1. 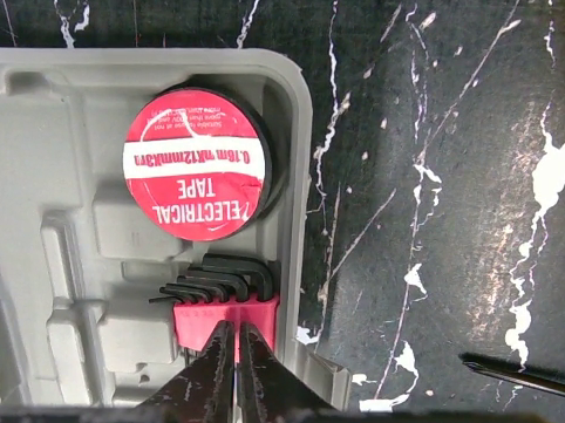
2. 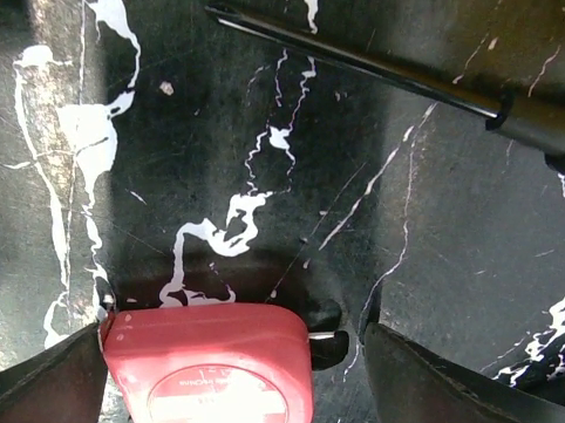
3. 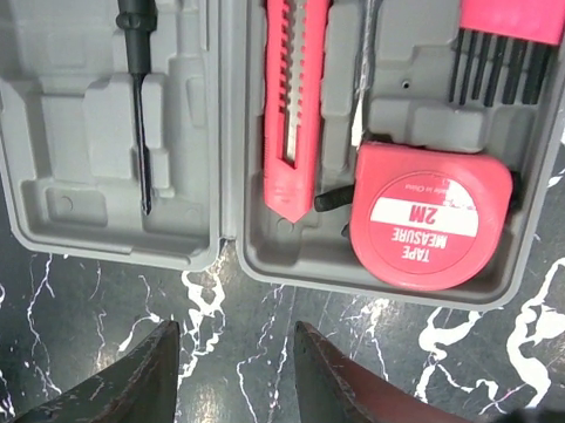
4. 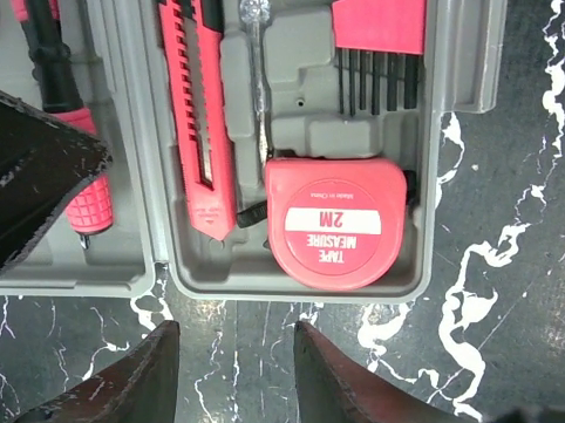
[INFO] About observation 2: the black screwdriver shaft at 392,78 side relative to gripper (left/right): Right.
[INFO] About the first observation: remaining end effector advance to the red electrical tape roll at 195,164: 2 centimetres.
